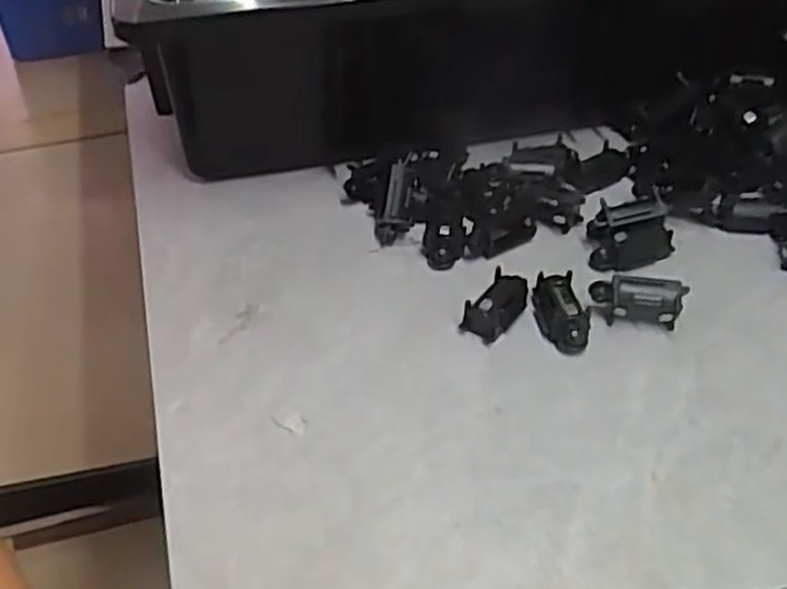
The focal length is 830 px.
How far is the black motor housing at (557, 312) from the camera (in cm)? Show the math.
Endpoints: (541, 271), (579, 354)
True size ≈ 3.5 cm
Size in pixels = √((579 - 541)² + (354 - 271)²) = 91 px
Depth = focal length · true size / size in pixels = 830 · 3.5 / 91 = 31.9 cm
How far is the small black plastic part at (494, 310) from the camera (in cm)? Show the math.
Endpoints: (519, 276), (471, 333)
True size ≈ 3.0 cm
Size in pixels = √((519 - 471)² + (333 - 276)²) = 75 px
Depth = focal length · true size / size in pixels = 830 · 3.0 / 75 = 33.2 cm
